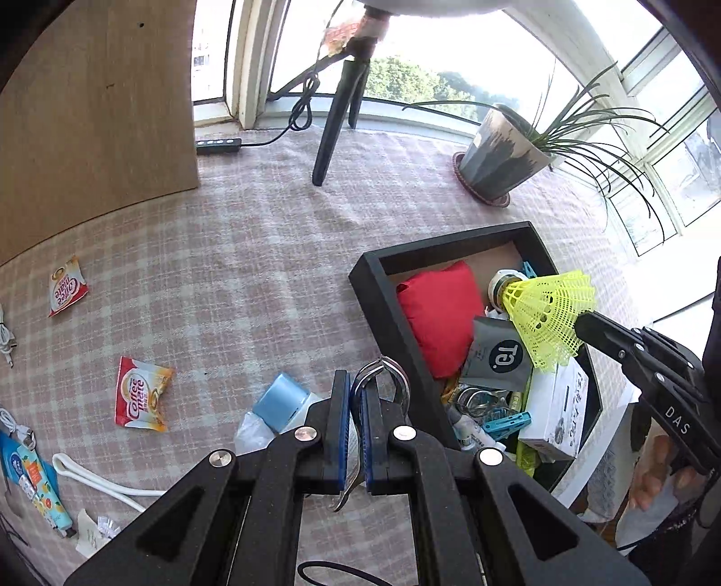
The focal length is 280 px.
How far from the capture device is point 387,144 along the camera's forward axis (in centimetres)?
37.0

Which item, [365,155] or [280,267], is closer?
[280,267]

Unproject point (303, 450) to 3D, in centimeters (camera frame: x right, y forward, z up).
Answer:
(-1.5, 6.9, -4.2)

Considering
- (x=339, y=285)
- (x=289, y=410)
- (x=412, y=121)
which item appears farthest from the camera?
(x=412, y=121)

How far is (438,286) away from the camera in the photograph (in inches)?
9.77

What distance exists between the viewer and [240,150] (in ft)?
0.93

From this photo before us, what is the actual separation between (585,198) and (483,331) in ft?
3.06

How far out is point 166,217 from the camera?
22.6 centimetres

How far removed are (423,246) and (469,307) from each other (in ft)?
0.24

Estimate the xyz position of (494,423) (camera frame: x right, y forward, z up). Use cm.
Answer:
(13.2, 22.8, -11.7)

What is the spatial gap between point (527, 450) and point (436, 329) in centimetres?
18.9

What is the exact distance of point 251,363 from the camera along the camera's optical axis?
0.21m

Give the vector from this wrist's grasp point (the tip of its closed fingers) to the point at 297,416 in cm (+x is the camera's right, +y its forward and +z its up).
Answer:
(-4.3, 5.6, -4.8)

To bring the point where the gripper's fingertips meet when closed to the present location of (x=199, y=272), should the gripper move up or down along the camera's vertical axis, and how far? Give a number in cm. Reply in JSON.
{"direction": "up", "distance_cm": 6.3}

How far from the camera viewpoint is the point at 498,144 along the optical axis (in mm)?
311

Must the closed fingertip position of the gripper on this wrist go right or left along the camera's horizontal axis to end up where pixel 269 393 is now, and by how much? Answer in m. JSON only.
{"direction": "left", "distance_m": 0.064}

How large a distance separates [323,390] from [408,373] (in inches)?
2.85

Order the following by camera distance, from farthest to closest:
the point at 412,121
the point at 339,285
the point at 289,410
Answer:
the point at 412,121
the point at 339,285
the point at 289,410

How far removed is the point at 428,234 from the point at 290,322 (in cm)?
20.0

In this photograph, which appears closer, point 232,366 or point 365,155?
point 232,366

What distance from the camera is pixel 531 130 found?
29.6 centimetres

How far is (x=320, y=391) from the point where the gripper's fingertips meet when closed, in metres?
0.11

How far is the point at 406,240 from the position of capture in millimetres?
312

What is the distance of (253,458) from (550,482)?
1.181 ft

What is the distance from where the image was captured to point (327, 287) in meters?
0.26

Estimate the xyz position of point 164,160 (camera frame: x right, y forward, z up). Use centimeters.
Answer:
(-19.3, 20.0, 14.2)

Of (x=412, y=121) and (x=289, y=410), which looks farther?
(x=412, y=121)
